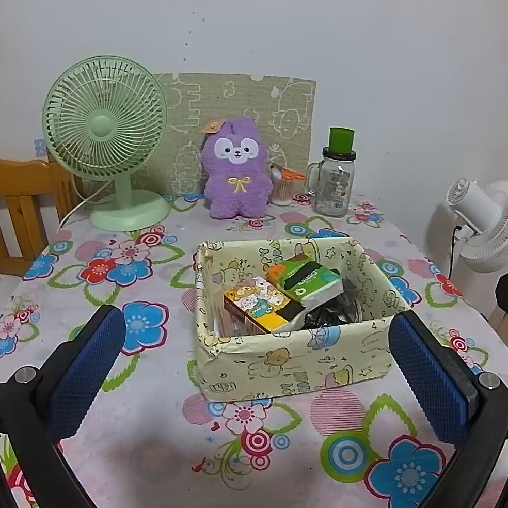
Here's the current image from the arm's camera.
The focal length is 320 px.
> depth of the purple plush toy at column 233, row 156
0.630 metres
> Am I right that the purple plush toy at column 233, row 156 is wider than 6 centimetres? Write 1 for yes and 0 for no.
1
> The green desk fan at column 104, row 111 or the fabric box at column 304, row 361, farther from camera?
the green desk fan
